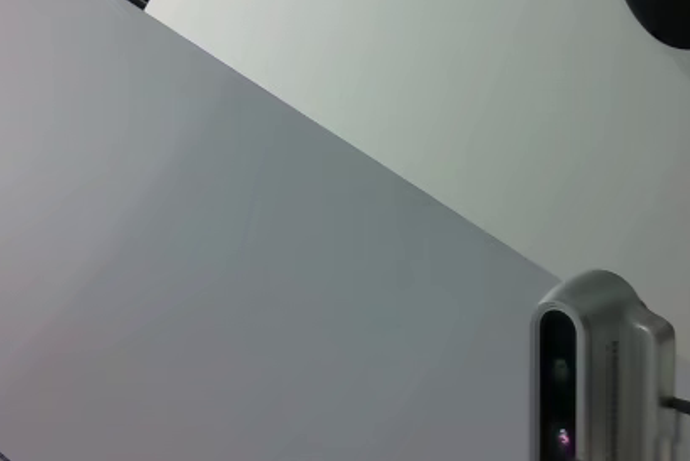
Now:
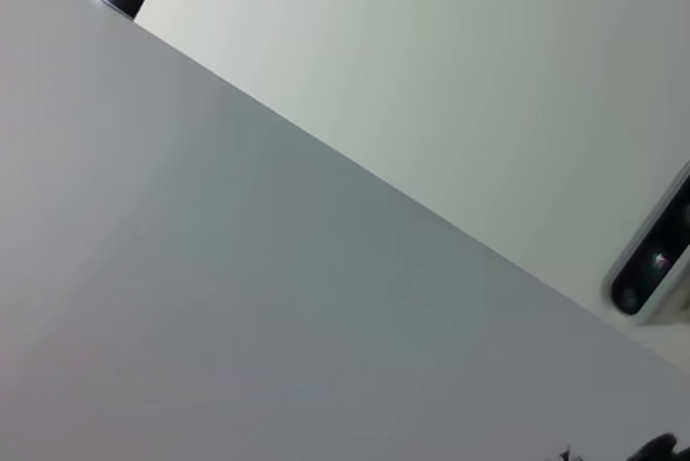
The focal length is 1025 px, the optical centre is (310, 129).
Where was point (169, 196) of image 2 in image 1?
[179, 186]
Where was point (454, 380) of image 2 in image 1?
[459, 368]
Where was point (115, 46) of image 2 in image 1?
[126, 40]
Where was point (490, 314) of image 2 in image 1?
[494, 303]
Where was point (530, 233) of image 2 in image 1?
[542, 218]
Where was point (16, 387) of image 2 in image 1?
[30, 373]
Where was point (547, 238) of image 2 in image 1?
[558, 223]
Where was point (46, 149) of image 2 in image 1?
[58, 140]
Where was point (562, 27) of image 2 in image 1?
[575, 12]
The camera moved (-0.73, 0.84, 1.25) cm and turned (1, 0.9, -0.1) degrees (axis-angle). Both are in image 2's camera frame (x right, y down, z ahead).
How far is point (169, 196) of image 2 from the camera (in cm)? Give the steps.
In image 1: (179, 186)
Lens distortion: small
With the camera's turn undone = (179, 186) rotated by (-1, -0.9, 0.1) degrees = (162, 204)
Disparity in y = 204 - 196 = 8 px, too small to triangulate
Depth: about 90.5 cm
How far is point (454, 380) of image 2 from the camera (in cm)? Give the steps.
In image 1: (459, 368)
Lens distortion: small
With the camera's turn undone = (459, 368) rotated by (-1, -0.9, 0.1) degrees = (443, 387)
Disparity in x = 443 - 454 = -11 px
Pixels from centre = 443 - 310 = 133 px
Depth = (focal length * move right - pixels from centre * move ahead) / disparity = (1025 * (-0.73) - 133 * 1.25) / (-11) = (-748.25 - 166.25) / (-11) = -914.5 / (-11) = 83.1 cm
